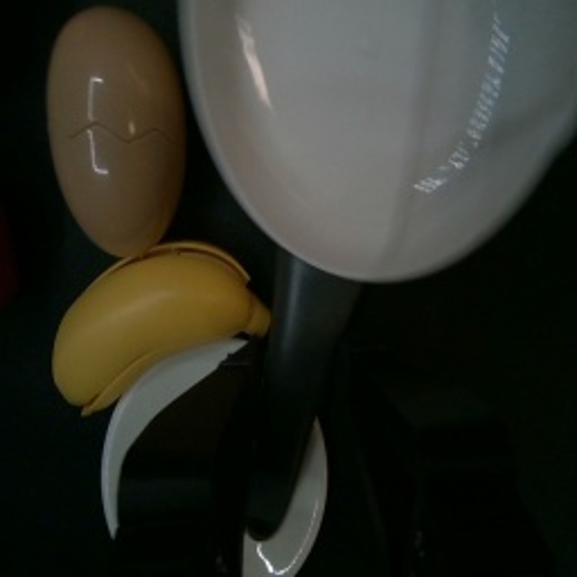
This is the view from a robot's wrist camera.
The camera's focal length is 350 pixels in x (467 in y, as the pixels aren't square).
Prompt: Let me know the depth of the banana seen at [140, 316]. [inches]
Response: 5.1 in.

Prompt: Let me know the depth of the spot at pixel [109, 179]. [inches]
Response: 4.5 in.

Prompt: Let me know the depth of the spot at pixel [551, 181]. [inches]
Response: 5.1 in.

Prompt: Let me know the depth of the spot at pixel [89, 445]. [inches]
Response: 6.9 in.

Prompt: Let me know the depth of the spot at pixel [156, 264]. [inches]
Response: 5.2 in.

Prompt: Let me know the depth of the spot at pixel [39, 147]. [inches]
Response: 5.5 in.

